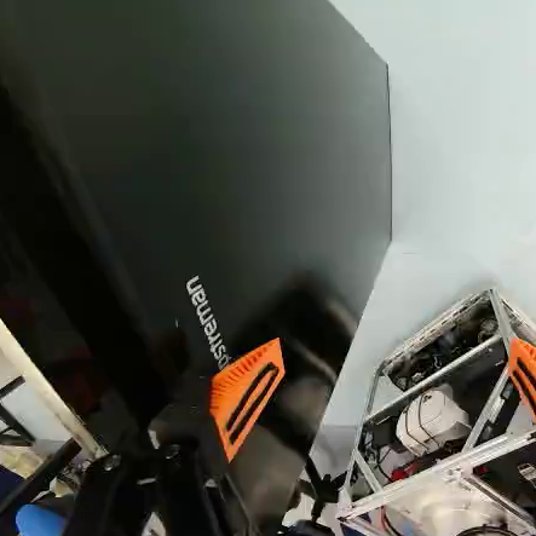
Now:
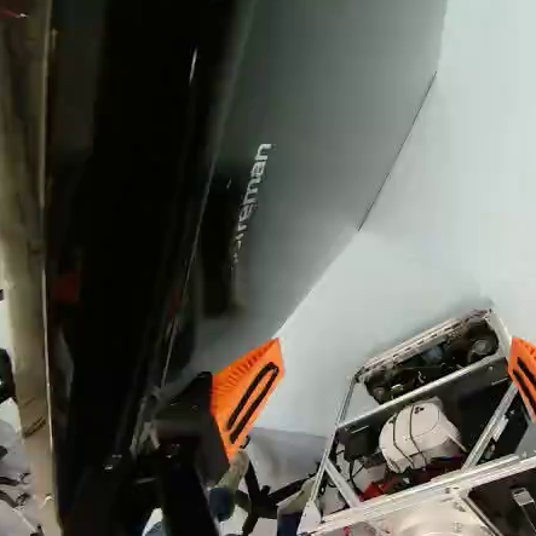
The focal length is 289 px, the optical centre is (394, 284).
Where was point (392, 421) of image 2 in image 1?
[405, 411]
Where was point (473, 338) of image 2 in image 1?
[481, 318]
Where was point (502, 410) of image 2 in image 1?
[497, 392]
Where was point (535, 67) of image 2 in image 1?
[487, 34]
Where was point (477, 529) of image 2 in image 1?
[486, 505]
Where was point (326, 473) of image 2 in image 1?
[355, 463]
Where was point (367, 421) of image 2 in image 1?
[388, 412]
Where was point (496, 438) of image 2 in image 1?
[493, 420]
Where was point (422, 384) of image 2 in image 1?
[435, 371]
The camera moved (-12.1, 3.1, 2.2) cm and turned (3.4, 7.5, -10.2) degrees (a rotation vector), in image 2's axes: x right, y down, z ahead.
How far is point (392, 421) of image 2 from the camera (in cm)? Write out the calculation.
In image 1: (405, 411)
Lens distortion: small
With the camera's turn undone = (405, 411) rotated by (-3.4, -7.5, 10.2) degrees = (342, 430)
Disparity in x = 342 - 392 = -50 px
Pixels from centre = 342 - 394 = -52 px
Depth = (focal length * move right - pixels from centre * move ahead) / disparity = (289 * (-12.1) - (-52) * 2.2) / (-50) = (-3496.9 - (-114.4)) / (-50) = -3382.5 / (-50) = 67.7 cm
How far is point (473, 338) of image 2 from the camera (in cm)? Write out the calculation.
In image 1: (481, 318)
Lens distortion: small
With the camera's turn undone = (481, 318) rotated by (-3.4, -7.5, 10.2) degrees = (433, 346)
Disparity in x = 433 - 473 = -40 px
Pixels from centre = 433 - 394 = 39 px
Depth = (focal length * move right - pixels from centre * move ahead) / disparity = (289 * (-12.1) - 39 * 2.2) / (-40) = (-3496.9 - 85.8) / (-40) = -3582.7 / (-40) = 89.6 cm
